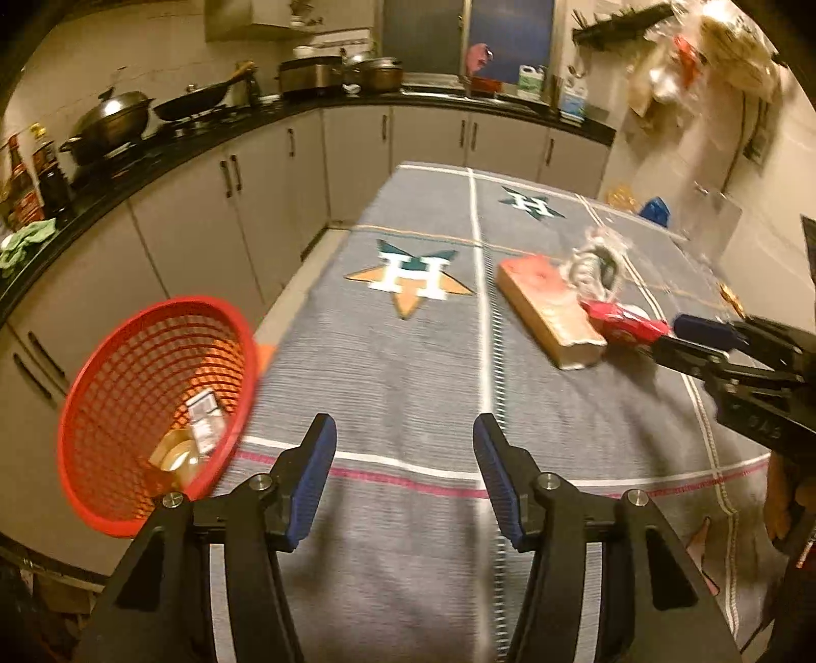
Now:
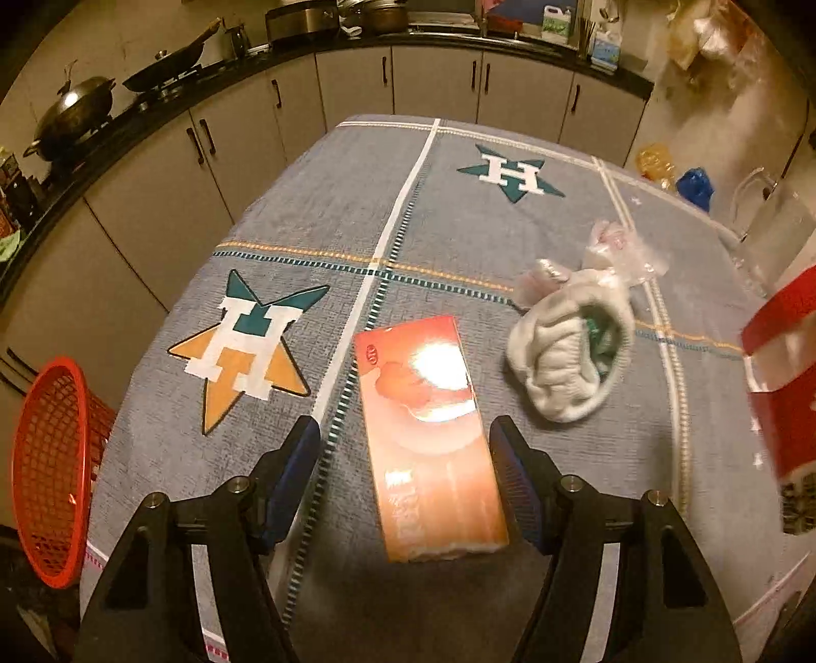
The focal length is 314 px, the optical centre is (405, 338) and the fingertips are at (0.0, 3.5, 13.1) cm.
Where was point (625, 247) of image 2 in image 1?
[610, 236]
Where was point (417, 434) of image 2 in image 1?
[551, 297]
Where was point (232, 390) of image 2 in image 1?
[416, 296]
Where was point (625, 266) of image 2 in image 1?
[612, 245]
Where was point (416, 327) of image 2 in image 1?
[528, 258]
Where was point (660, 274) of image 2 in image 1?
[632, 251]
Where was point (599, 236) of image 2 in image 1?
[591, 234]
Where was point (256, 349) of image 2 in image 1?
[425, 277]
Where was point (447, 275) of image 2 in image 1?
[521, 251]
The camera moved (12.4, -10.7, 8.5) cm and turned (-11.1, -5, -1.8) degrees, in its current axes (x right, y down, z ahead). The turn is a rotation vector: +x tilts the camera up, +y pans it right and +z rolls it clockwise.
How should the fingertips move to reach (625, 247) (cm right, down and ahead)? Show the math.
Match in image 1: (610, 236)
Lens distortion: too large to triangulate
Depth by eye ≈ 14.5 cm
Right of the camera ≈ 12.9 cm
Down from the camera ≈ -5.4 cm
Offset = (right, down, depth) - fingertips = (12.9, -5.4, 14.5) - (0.0, 3.5, 13.1) = (12.9, -8.9, 1.4) cm
Between the fingers? no
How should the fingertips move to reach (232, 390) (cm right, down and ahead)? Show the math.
Match in image 1: (416, 296)
Lens distortion: too large to triangulate
Depth by eye ≈ 14.8 cm
Right of the camera ≈ -9.2 cm
Down from the camera ≈ 2.8 cm
Offset = (right, down, depth) - fingertips = (-9.2, 2.8, 14.8) - (0.0, 3.5, 13.1) = (-9.2, -0.7, 1.7) cm
Between the fingers? no
